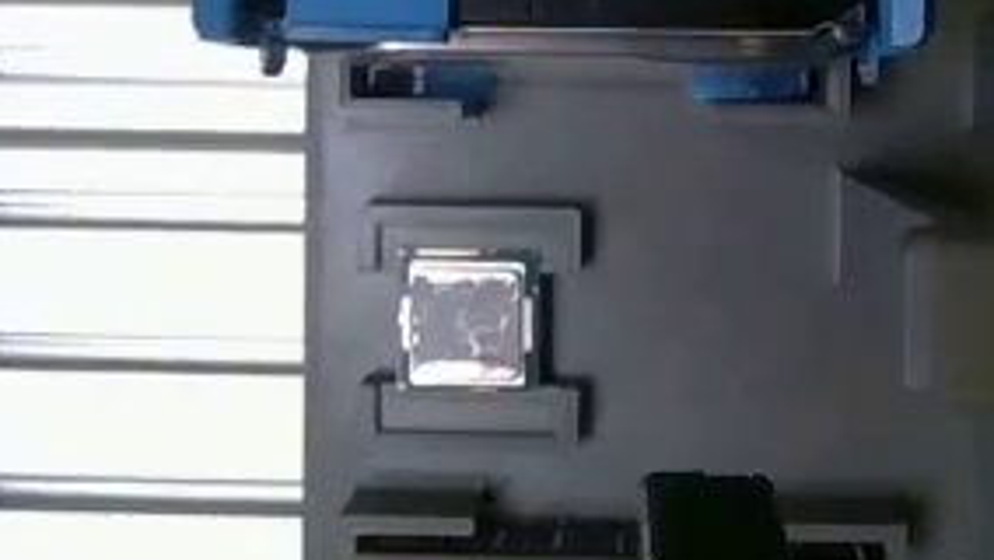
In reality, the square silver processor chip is 3.4 centimetres wide.
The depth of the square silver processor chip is 35.8 centimetres.
